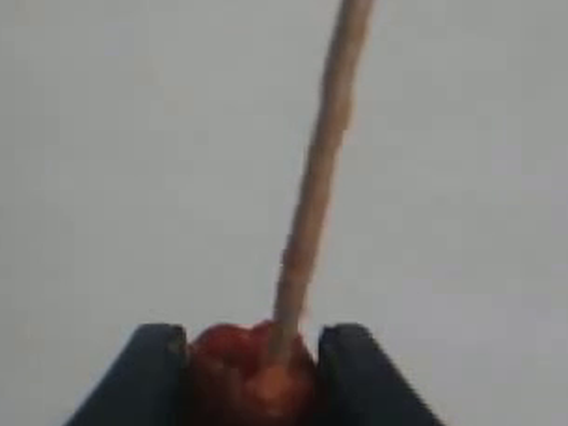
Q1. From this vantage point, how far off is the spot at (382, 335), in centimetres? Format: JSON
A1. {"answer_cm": 31.0}

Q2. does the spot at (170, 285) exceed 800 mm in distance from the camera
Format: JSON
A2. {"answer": false}

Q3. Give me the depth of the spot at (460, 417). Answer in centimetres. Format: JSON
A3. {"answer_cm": 29.3}

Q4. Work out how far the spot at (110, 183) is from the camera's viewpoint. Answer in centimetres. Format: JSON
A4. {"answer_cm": 37.4}

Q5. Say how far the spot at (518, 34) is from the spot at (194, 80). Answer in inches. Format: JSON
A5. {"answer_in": 5.1}

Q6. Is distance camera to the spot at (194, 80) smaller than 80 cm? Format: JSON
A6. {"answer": true}

